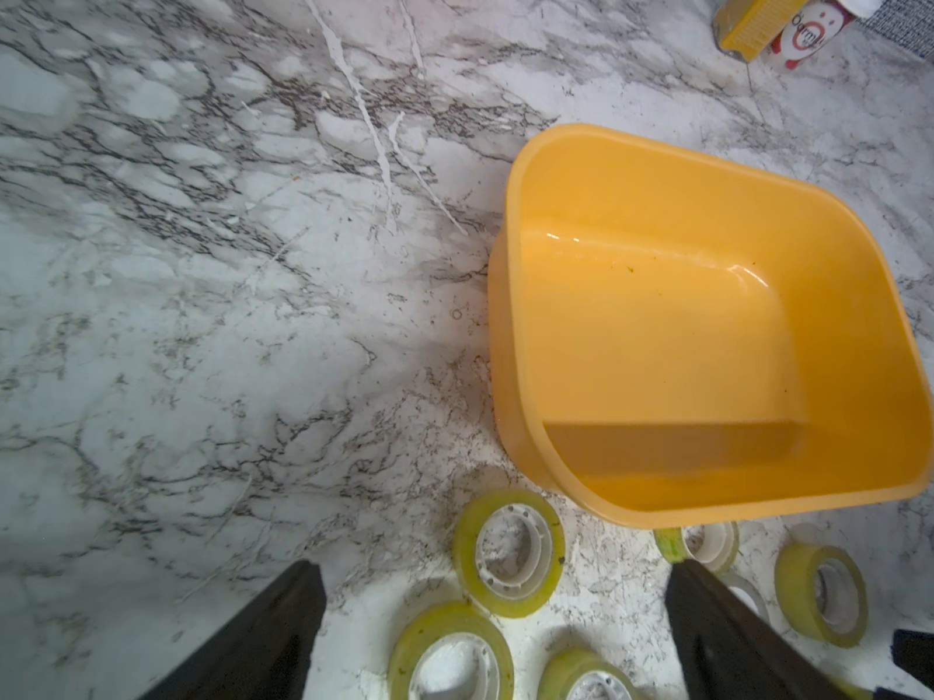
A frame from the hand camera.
Left/right offset of the roll located at (513, 594) with respect to the end effector? No need to be exact.
Answer: Right: 1 cm.
Still short of the roll located at (513, 594) after the jaws advance 5.4 cm straight ahead?
(A) Yes
(B) No
Answer: (B)
The roll located at (513, 594) relative to the end effector axis, up/down, as seen from the wrist camera?
(A) up: 7 cm
(B) down: 7 cm
Answer: (B)
